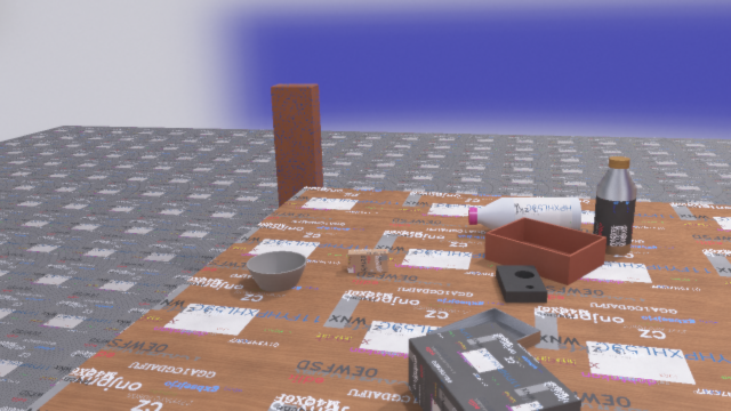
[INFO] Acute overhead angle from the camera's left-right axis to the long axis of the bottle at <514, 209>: 5 degrees
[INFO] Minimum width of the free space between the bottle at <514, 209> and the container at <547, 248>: 0.6 cm
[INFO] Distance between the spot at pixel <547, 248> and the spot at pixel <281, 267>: 41.8 cm
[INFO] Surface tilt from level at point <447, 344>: 0 degrees
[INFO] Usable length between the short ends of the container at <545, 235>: 13.4 cm
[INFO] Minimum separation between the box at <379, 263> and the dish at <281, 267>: 6.1 cm
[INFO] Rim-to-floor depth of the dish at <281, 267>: 2.9 cm
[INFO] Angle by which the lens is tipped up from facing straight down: 73 degrees
